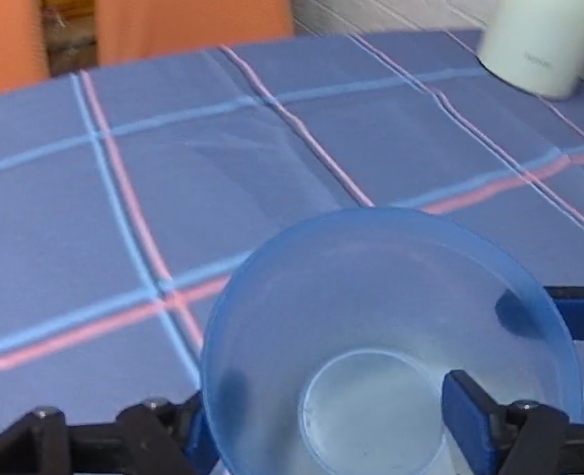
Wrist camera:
the spot at (533, 339) depth estimate ... 121mm.
the spot at (509, 144) camera depth ... 430mm.
estimated 3D distance, the spot at (533, 339) to the spot at (509, 144) ... 355mm.
camera range to the spot at (384, 79) ... 486mm.
